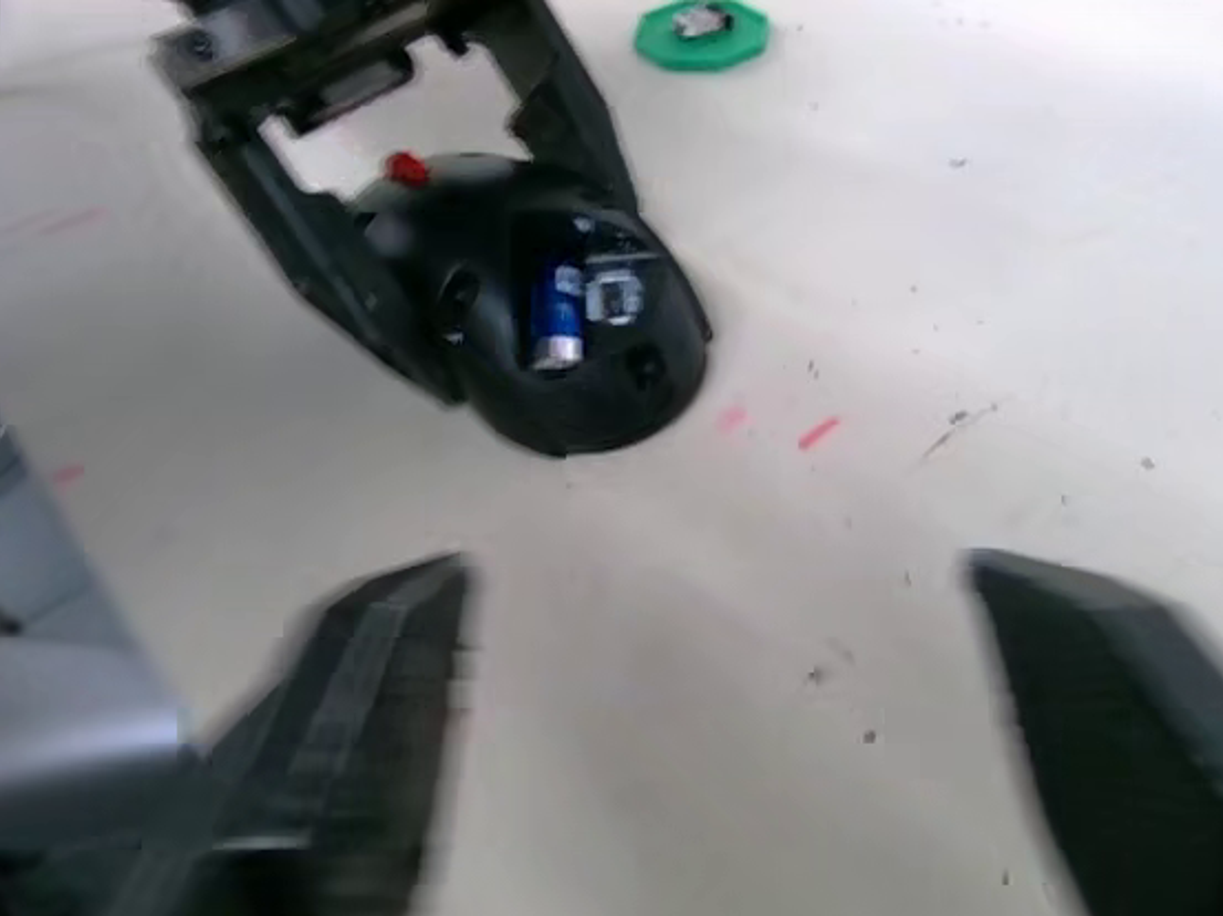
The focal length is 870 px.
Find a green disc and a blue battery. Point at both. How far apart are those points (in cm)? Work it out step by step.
Green disc: pixel (741, 43), depth: about 27.6 cm
Blue battery: pixel (560, 286), depth: about 18.5 cm
Gap in the image plane: about 11.5 cm
Depth gap = 27.6 - 18.5 = 9.1 cm
Straight-line distance = sqrt(gap in the image plane^2 + depth gap^2) = sqrt(11.5^2 + 9.1^2) = 14.7 cm
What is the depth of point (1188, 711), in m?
0.07
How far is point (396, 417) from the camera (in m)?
0.19
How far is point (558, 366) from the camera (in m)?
0.18
